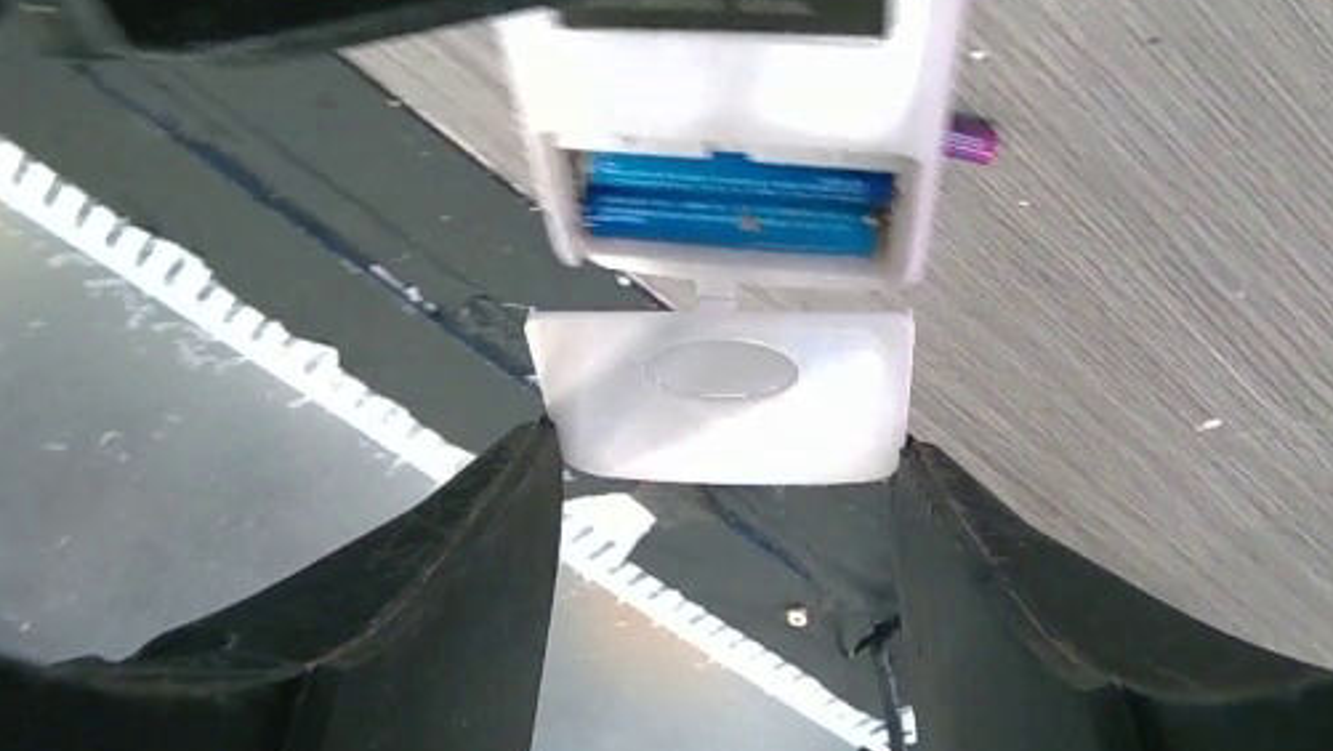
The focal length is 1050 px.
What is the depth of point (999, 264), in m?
0.325
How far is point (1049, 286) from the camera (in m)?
0.328
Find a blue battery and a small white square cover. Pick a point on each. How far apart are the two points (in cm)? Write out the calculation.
Blue battery: pixel (645, 217), depth ≈ 14.3 cm
Small white square cover: pixel (703, 395), depth ≈ 14.5 cm
Offset in the image plane ≈ 2.6 cm
Depth offset = 14.5 − 14.3 = 0.2 cm
Total distance = √(offset in the image plane² + depth offset²) = √(2.6² + 0.2²) = 2.6 cm
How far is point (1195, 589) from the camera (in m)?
0.403
